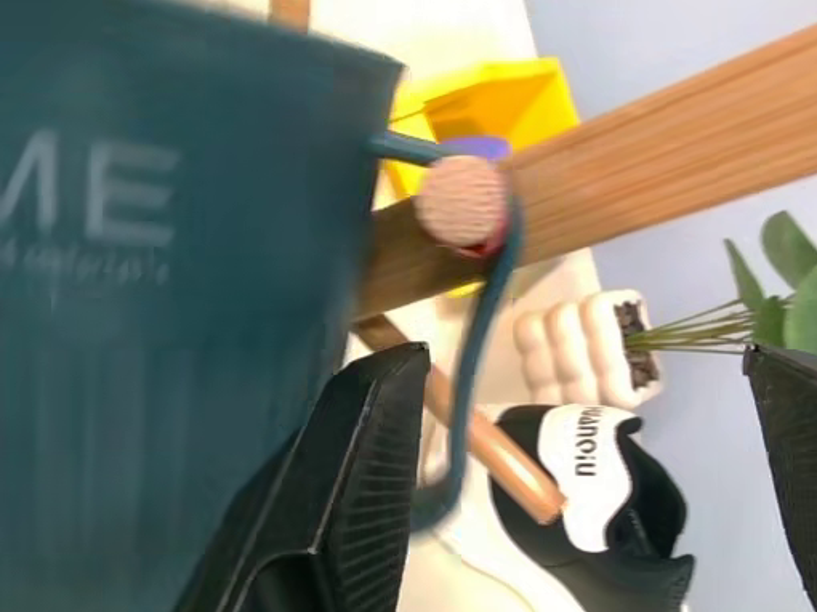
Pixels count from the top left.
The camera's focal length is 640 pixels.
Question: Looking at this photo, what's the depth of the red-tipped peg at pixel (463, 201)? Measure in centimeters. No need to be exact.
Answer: Around 11 cm.

